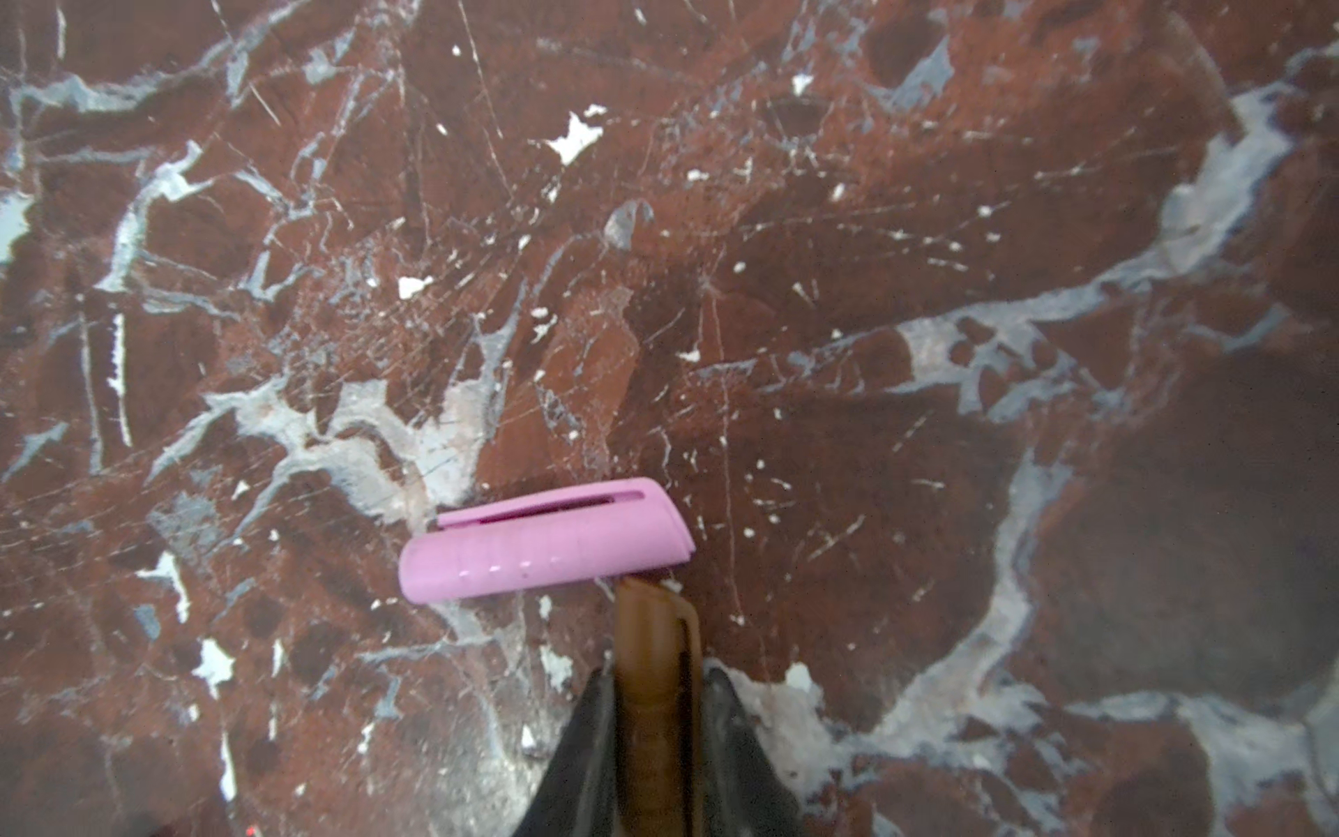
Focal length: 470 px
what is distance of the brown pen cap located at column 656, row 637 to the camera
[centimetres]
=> 9.0 cm.
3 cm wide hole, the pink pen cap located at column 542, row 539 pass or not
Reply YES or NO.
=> YES.
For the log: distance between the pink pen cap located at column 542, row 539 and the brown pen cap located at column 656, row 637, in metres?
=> 0.028 m.
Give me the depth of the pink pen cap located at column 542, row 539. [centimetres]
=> 9.4 cm.
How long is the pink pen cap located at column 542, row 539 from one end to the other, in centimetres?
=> 6.0 cm.
